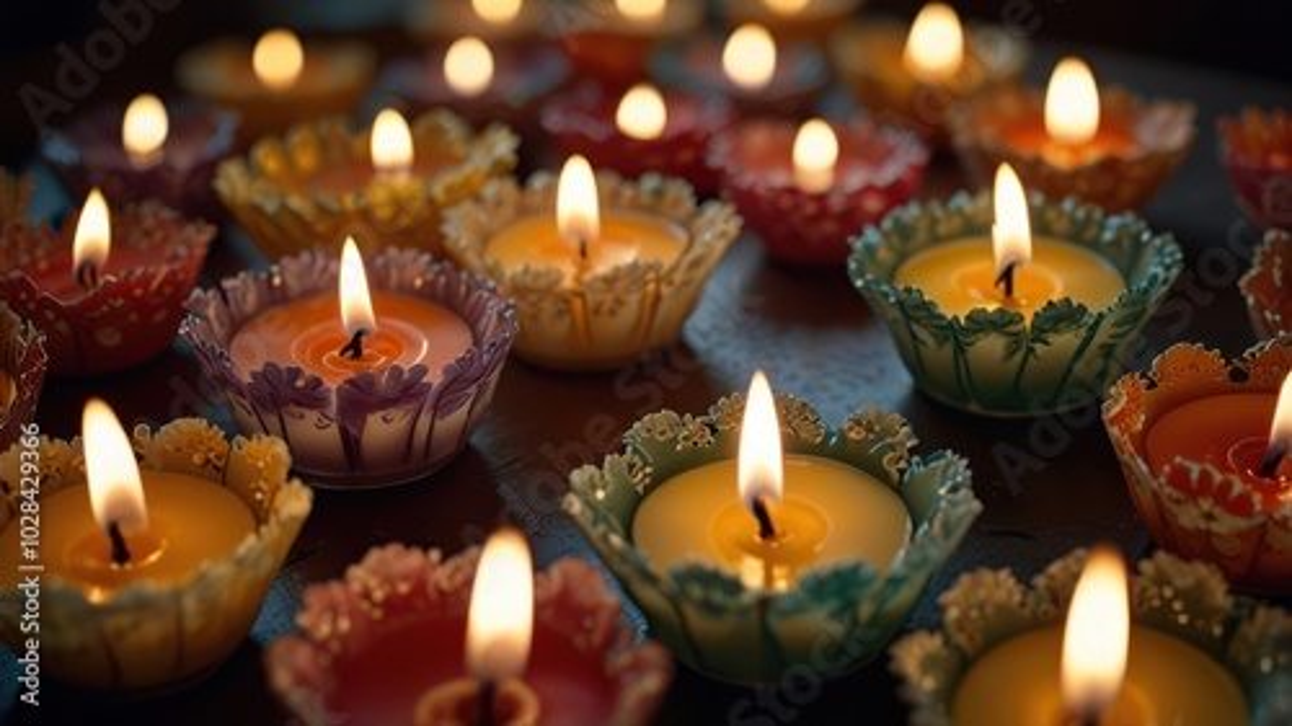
the lit candle at <1096, 667> observed depth (inches):
15.0
the candle flame at <1096, 636> observed depth (inches):
15.1
the floral patterned candle holder at <432, 629> observed depth (inches):
16.2
